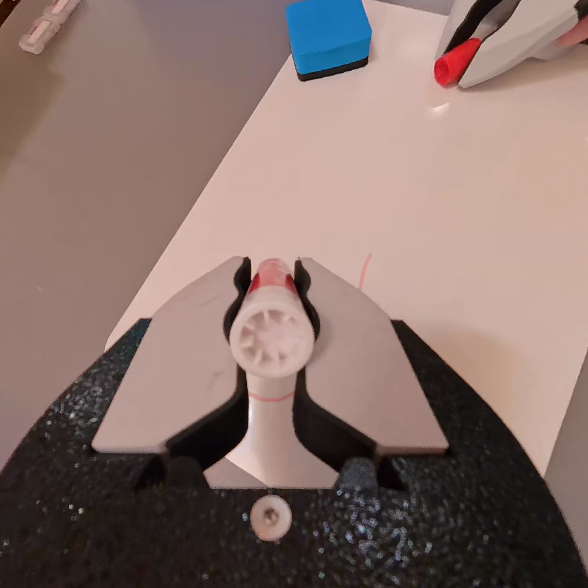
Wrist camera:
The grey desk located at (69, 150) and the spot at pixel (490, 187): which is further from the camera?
the grey desk located at (69, 150)
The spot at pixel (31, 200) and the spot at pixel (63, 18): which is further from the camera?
the spot at pixel (63, 18)
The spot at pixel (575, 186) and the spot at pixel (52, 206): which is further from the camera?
the spot at pixel (52, 206)
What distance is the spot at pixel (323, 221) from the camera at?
20.6 centimetres
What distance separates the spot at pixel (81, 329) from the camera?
20.2 centimetres
